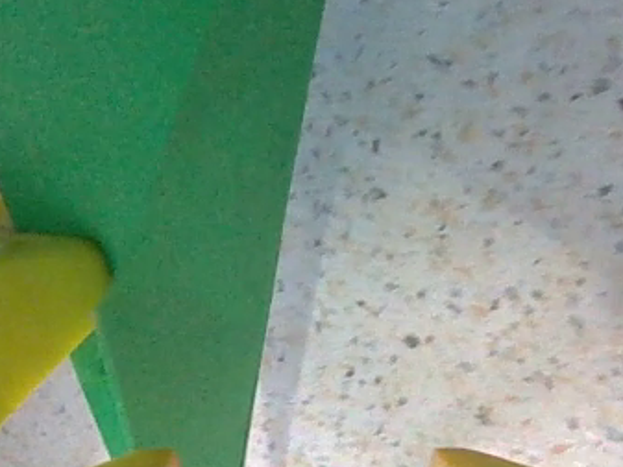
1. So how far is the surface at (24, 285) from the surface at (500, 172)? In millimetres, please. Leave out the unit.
98
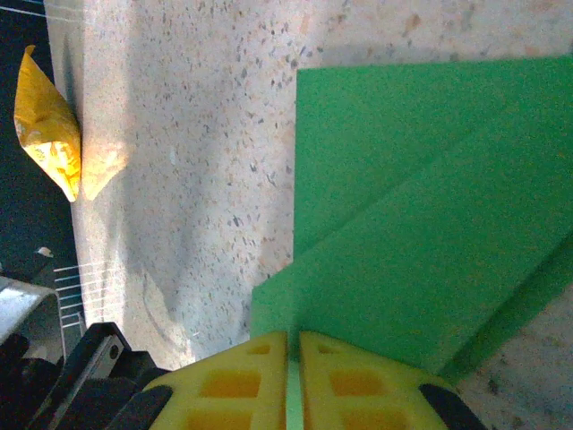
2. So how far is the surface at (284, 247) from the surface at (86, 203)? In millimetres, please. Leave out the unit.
407
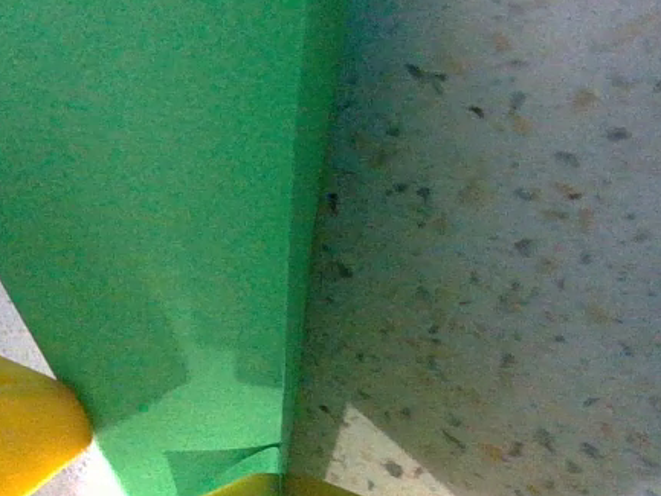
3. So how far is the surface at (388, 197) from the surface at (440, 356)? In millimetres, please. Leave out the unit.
26
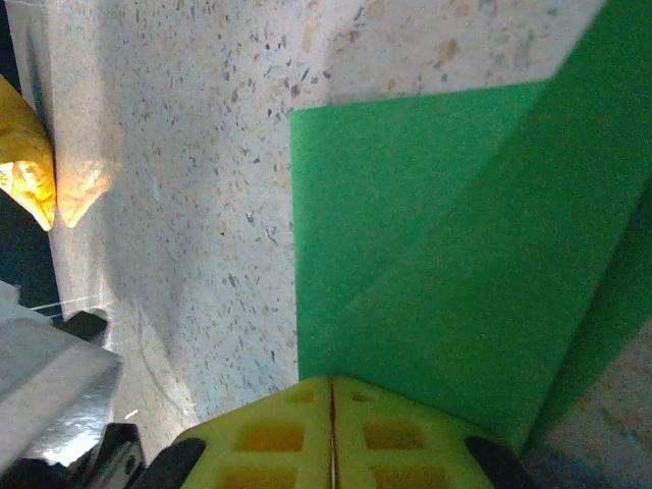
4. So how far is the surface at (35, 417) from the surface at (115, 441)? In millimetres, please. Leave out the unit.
84
